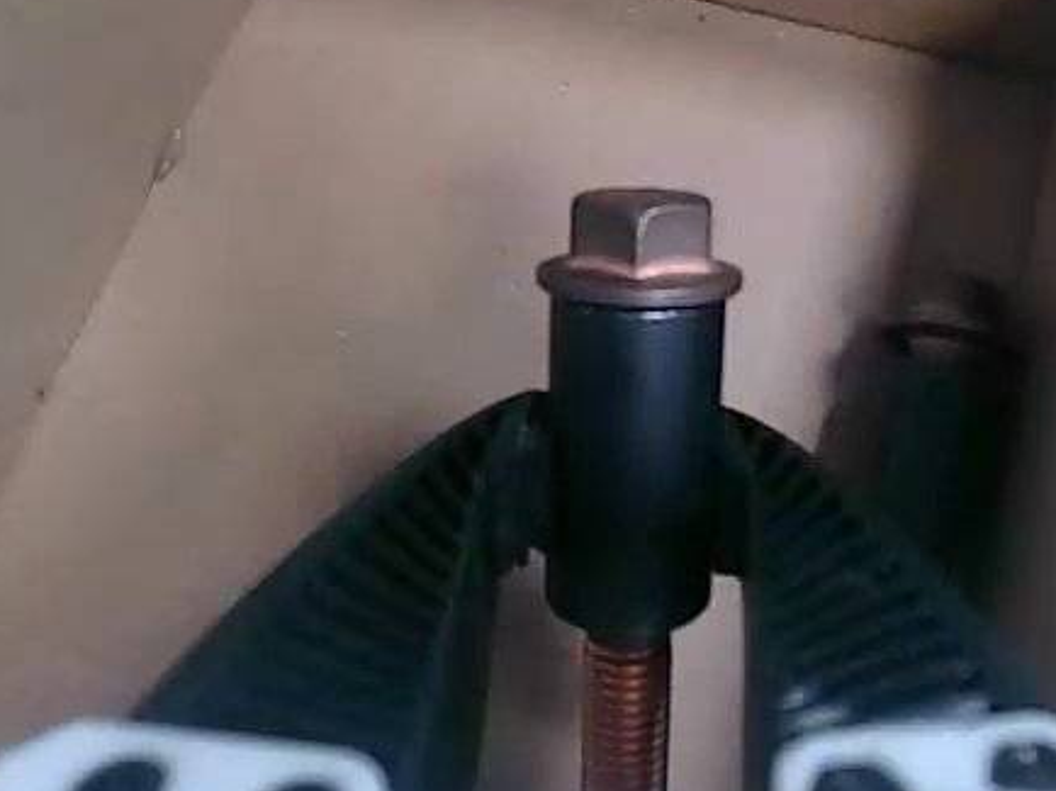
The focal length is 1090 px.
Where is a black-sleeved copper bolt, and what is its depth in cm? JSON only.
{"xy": [638, 288], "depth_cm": 11.6}
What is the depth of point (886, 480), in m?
0.160
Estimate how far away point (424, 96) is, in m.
0.197
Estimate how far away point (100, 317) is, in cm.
18.3
